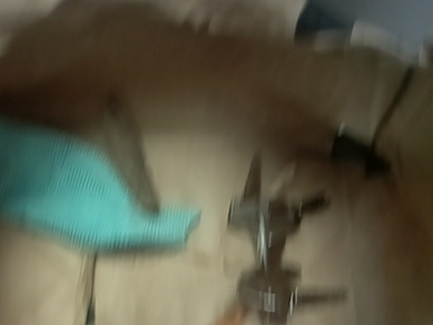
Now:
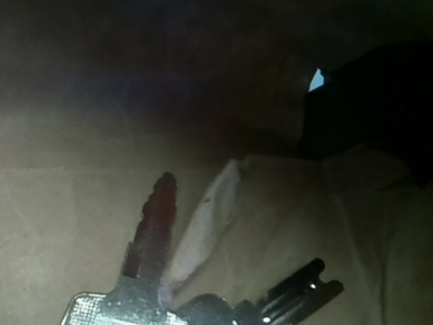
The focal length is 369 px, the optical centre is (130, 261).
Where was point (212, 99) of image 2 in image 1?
[296, 138]
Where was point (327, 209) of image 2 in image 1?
[338, 185]
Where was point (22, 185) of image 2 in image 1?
[223, 166]
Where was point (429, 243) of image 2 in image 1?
[375, 202]
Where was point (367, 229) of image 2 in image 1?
[353, 195]
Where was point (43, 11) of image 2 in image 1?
[237, 109]
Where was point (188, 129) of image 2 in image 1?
[284, 149]
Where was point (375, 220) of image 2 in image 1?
[357, 191]
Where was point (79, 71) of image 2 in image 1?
[246, 128]
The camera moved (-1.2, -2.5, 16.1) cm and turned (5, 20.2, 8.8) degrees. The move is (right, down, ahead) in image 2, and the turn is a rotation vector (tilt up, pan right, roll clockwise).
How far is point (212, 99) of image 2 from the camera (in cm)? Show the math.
Same point in image 1: (296, 138)
Lens distortion: small
With the camera's turn undone = (296, 138) rotated by (-5, -20.2, -8.8) degrees = (138, 169)
Shift in x = 138 − 212 = -74 px
Pixels from centre = 138 − 130 = 8 px
Depth = (focal length × move right − pixels from centre × move ahead) / shift = (369 × (-1.2) − 8 × 16.1) / (-74) = (-442.8 − 128.8) / (-74) = -571.6 / (-74) = 7.7 cm
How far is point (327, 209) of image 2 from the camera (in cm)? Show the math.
Same point in image 1: (338, 185)
Lens distortion: too large to triangulate
Depth ≈ 8.6 cm
